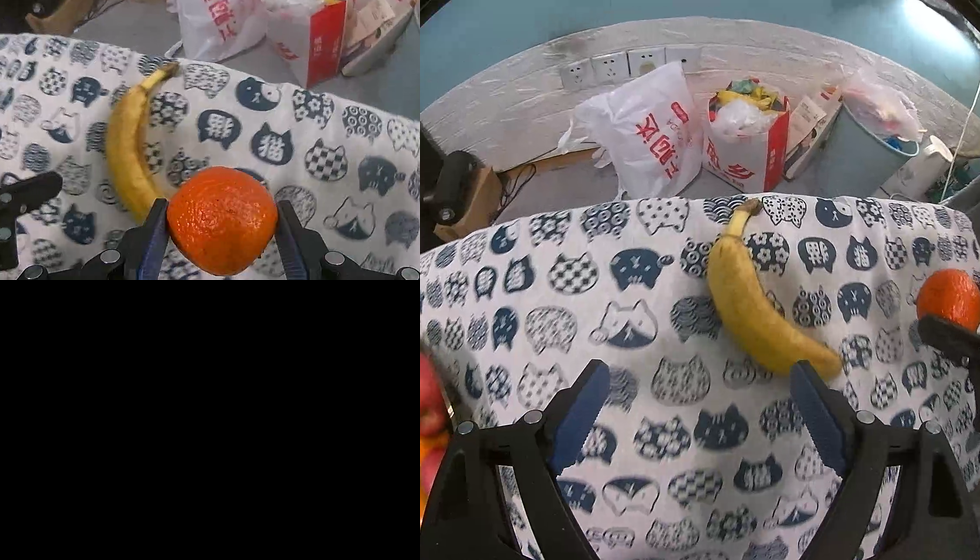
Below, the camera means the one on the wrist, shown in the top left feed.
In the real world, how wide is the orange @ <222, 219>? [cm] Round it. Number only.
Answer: 4
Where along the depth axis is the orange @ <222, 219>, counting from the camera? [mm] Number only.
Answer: 94
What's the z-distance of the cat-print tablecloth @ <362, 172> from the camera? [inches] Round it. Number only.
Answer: 8
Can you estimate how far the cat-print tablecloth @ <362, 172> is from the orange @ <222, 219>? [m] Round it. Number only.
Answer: 0.17
